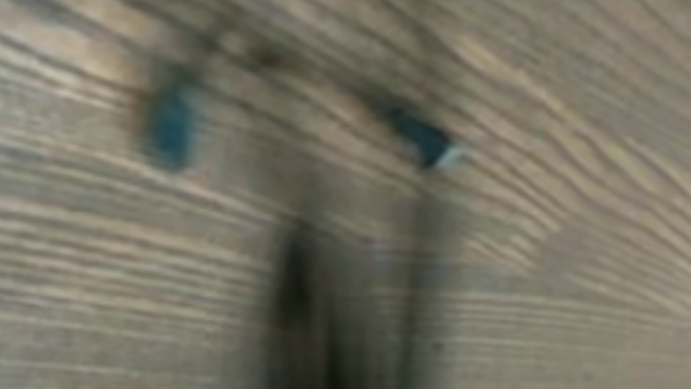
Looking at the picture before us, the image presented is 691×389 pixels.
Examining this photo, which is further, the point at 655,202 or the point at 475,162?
the point at 655,202

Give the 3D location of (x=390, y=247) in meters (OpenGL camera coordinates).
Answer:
(0.016, -0.019, -0.303)

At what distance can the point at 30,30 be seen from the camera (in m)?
0.189

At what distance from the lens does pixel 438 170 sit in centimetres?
29.9

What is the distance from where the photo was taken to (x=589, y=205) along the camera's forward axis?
38.0cm

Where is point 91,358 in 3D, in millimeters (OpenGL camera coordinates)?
(-72, -47, -243)

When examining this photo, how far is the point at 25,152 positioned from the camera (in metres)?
0.201

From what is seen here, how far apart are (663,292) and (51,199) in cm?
37.6

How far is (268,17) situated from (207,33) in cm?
1.8

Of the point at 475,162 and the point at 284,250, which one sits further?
the point at 475,162

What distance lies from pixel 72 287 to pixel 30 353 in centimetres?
2.2

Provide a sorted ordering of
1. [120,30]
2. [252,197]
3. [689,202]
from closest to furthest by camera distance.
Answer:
[120,30] → [252,197] → [689,202]

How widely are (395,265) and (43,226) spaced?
5.35 inches

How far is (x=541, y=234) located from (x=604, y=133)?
0.162 ft

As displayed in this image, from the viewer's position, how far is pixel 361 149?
10.66 inches

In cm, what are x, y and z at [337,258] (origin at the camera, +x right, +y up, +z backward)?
(-0.2, -2.2, -28.9)

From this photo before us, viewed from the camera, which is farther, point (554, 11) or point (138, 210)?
point (554, 11)

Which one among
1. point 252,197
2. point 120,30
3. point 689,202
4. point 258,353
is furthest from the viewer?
point 689,202

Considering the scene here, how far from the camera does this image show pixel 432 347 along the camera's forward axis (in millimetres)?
356

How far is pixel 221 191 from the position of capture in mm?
243

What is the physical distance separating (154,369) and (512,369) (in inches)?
8.22

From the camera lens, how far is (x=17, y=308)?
0.219 metres

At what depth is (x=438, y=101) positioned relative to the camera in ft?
0.926
